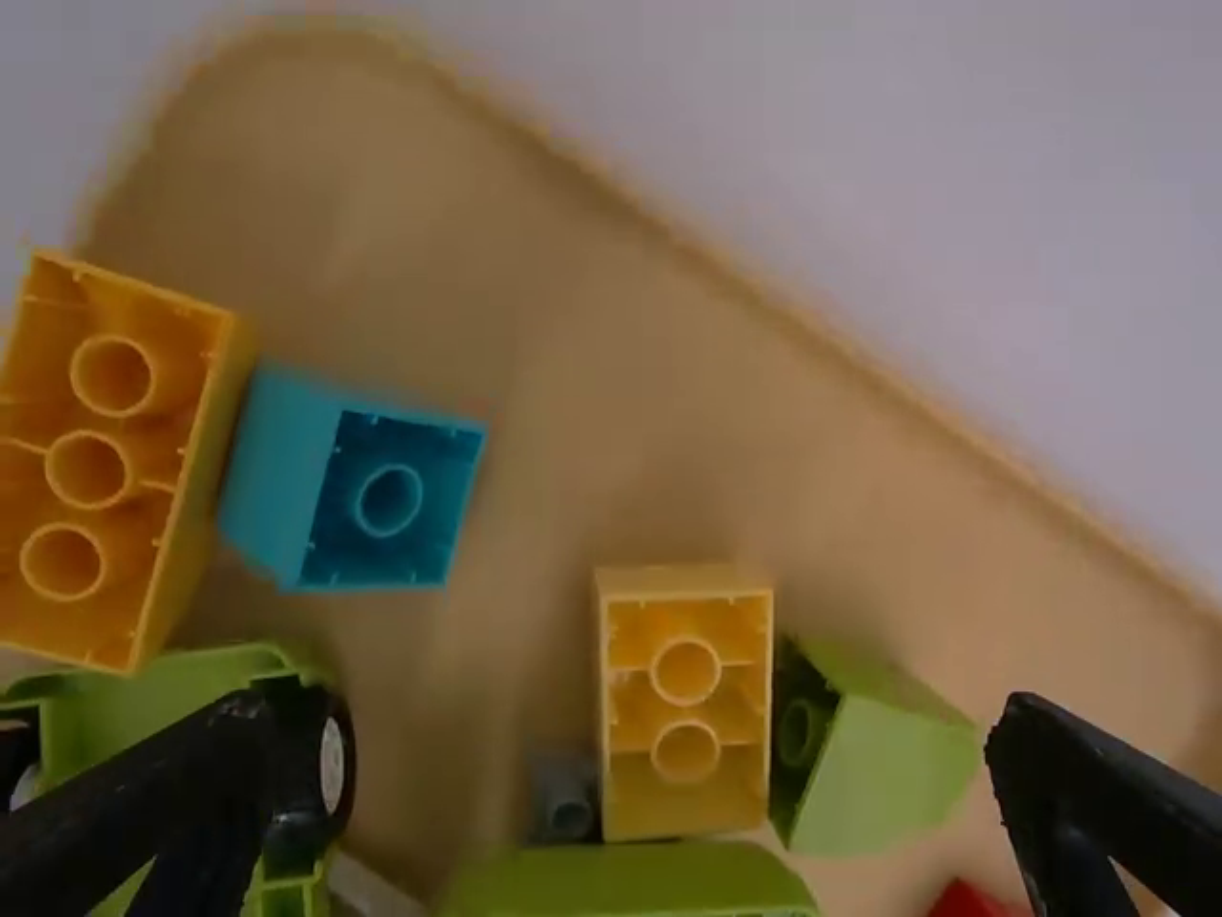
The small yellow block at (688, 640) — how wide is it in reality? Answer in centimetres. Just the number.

3.2

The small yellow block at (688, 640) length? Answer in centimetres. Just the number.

4.9

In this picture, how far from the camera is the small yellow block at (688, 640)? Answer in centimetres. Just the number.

13.8

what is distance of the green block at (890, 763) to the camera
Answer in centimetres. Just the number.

13.7

